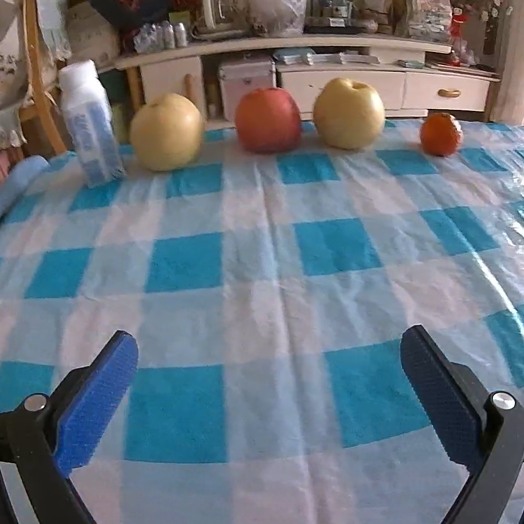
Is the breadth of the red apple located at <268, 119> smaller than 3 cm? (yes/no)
No
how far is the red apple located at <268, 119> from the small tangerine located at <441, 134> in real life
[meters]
0.193
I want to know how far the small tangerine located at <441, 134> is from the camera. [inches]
12.5
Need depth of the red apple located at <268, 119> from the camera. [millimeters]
317
